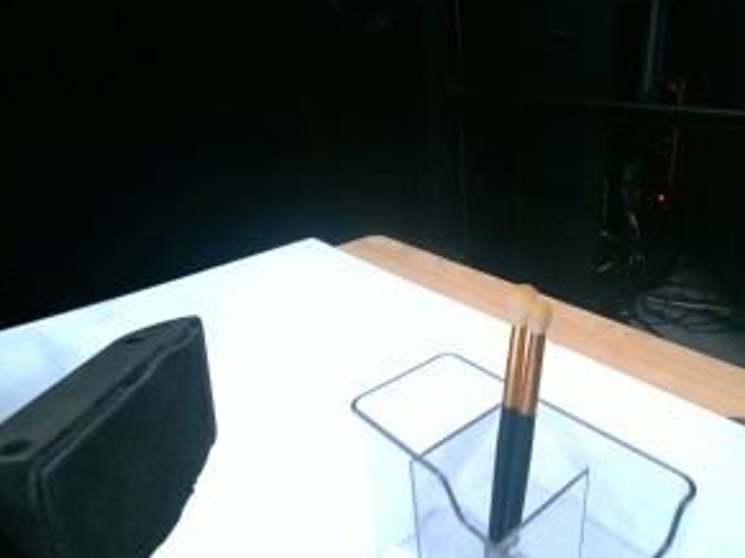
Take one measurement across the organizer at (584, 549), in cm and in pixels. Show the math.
Physical size ≈ 13.0 cm
Edge pixels: (372, 479), (689, 479)
Apparent size = 689 − 372 = 317 px
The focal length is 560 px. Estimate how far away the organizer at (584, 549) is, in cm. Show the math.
Distance = focal length × physical size / apparent size = 560 × 13.0 / 317 = 23.0 cm
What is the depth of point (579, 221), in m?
1.659
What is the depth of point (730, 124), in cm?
96.4
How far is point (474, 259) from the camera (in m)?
1.736
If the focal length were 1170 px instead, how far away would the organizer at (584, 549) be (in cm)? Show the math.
Distance = focal length × physical size / apparent size = 1170 × 13.0 / 317 = 48.0 cm
